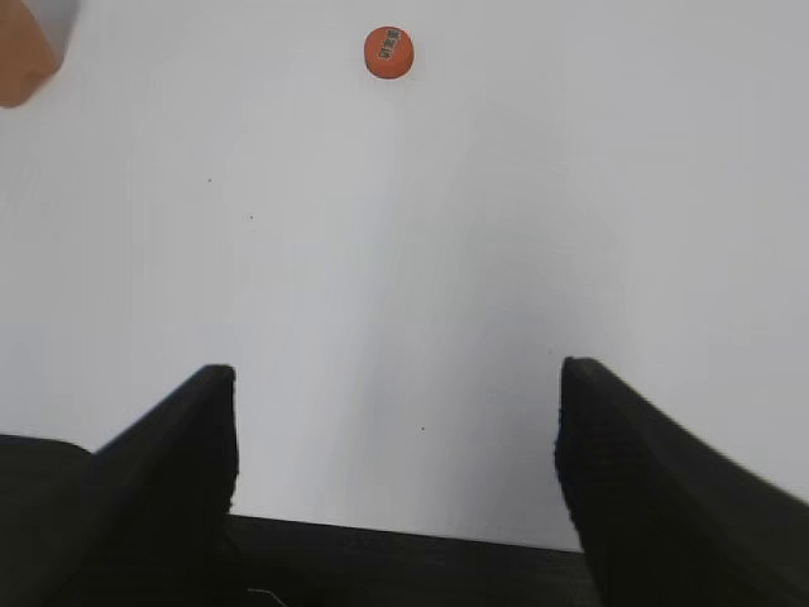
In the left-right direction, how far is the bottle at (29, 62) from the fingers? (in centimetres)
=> left: 20.0 cm
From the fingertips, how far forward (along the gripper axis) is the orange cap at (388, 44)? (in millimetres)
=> approx. 275 mm
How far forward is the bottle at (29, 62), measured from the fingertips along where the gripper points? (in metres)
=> approx. 0.271 m
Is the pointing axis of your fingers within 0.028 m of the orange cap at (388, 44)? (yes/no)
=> no
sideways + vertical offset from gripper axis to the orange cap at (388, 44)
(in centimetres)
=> left: 0.2 cm, up: 4.9 cm
